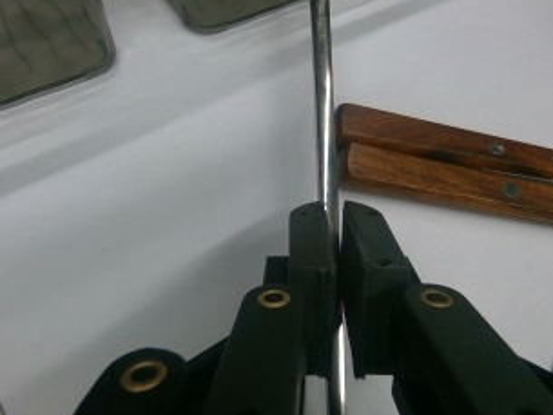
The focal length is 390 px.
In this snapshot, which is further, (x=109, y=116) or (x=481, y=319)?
(x=109, y=116)

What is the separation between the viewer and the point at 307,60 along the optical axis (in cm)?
16.6

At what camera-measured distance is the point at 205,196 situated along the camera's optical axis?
133 millimetres

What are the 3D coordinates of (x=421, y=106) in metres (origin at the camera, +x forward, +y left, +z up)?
(0.163, -0.061, 0.043)

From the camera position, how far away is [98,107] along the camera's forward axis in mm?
143

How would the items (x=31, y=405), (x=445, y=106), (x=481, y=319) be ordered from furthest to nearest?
1. (x=445, y=106)
2. (x=31, y=405)
3. (x=481, y=319)

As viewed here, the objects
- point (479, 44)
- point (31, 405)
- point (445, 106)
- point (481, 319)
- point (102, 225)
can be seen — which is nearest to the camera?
point (481, 319)

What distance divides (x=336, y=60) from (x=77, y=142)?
0.106m

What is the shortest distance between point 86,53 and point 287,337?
0.125 metres

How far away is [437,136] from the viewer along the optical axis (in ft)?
0.469

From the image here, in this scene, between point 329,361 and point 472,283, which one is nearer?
point 329,361

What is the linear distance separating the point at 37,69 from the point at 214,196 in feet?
0.231

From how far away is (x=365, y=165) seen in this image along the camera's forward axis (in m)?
0.133

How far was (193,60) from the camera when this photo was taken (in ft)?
0.517

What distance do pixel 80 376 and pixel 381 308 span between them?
0.271 feet

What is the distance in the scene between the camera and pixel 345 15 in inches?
7.13

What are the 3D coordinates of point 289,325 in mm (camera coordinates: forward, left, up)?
(64, -2, -19)

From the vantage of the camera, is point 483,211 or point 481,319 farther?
point 483,211

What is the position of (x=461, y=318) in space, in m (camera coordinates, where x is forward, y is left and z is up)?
(0.064, -0.031, -0.018)

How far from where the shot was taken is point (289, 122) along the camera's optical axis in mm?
151

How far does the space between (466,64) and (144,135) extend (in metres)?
0.146

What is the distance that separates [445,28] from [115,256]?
179mm

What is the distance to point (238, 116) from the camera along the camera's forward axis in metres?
0.149
